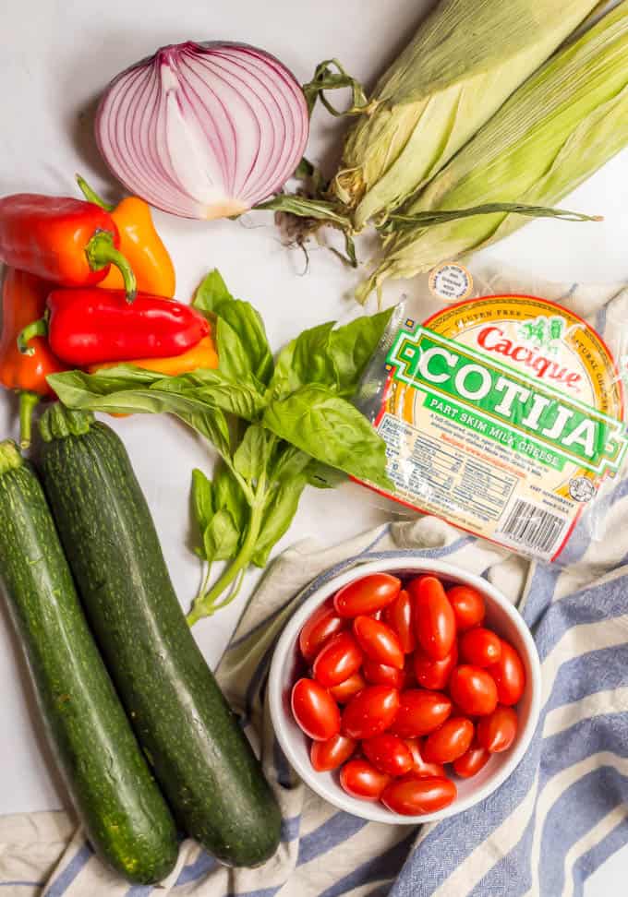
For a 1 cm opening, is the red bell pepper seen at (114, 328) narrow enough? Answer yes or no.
no
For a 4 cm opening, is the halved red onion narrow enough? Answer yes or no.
no
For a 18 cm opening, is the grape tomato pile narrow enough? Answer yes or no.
yes
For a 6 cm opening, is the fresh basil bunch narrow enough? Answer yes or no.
no
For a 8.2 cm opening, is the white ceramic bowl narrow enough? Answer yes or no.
no
